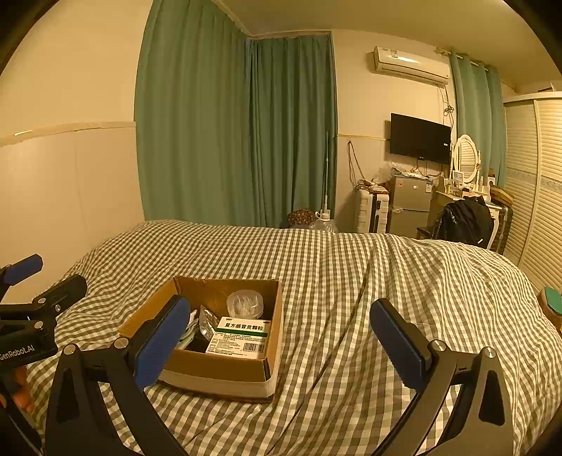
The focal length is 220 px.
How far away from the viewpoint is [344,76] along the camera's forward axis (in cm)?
179.3

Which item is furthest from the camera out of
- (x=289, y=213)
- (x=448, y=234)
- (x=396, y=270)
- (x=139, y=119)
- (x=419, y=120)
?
(x=289, y=213)

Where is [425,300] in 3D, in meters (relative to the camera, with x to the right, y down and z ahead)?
(0.260, 0.117, 0.315)

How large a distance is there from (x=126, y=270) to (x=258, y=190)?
1.991m

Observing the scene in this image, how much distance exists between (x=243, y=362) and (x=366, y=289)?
0.319m

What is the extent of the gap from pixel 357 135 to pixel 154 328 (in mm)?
2364

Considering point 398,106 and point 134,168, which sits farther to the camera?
point 398,106

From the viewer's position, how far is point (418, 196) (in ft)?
5.521

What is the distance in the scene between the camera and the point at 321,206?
2.403 m

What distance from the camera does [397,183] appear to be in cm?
169.9

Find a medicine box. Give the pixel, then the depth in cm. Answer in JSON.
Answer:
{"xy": [242, 338], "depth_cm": 25.4}

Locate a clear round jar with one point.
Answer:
(244, 304)

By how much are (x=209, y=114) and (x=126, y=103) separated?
0.794m

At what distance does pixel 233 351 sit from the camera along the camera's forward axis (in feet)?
0.757

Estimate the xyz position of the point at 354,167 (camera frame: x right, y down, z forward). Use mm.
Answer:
(776, -713, 2108)

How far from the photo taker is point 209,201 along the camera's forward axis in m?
1.517

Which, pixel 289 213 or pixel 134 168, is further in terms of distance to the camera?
pixel 289 213

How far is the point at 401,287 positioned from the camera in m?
0.399

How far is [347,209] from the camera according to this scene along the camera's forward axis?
2.279 m
